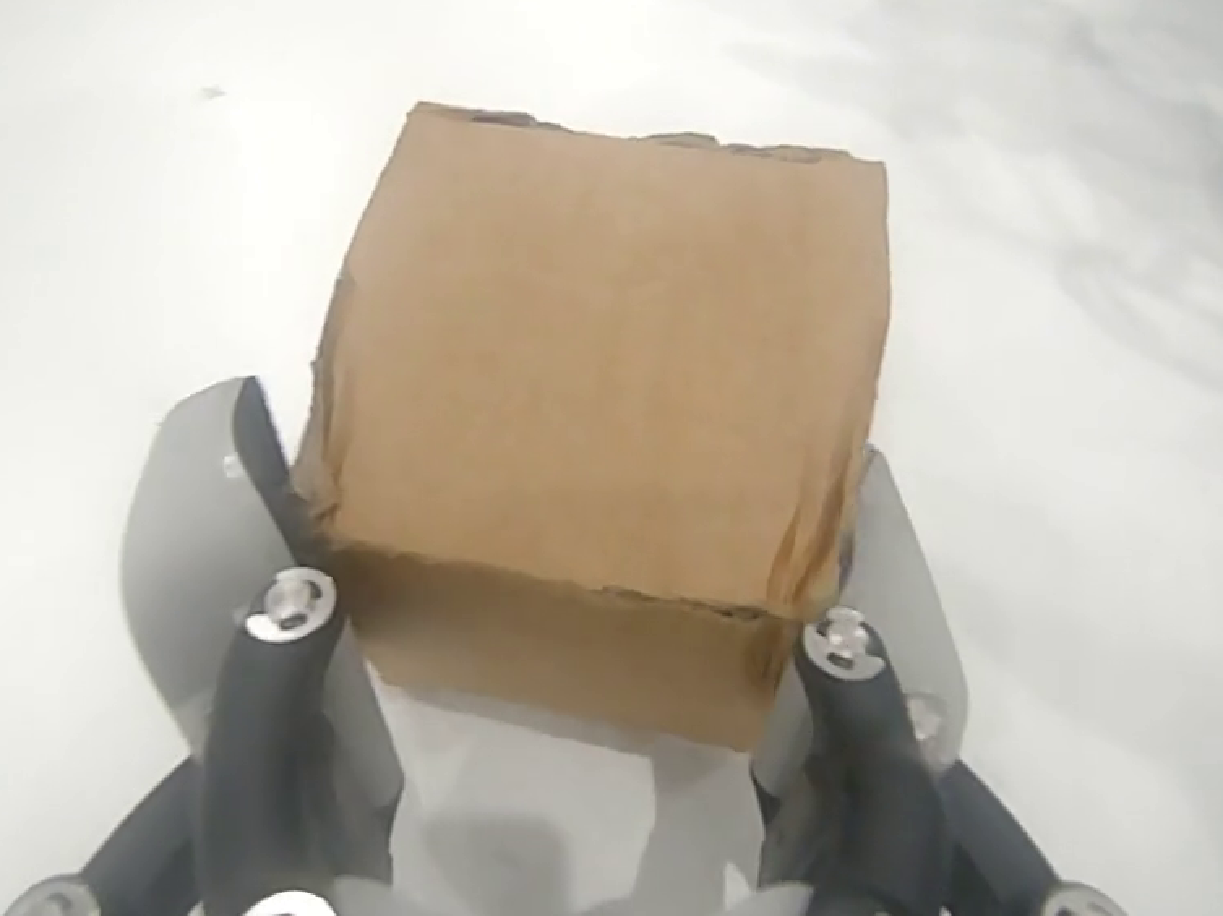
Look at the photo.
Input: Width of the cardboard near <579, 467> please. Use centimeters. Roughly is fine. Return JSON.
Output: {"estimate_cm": 7}
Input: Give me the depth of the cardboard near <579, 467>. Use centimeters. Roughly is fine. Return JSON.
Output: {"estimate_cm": 10}
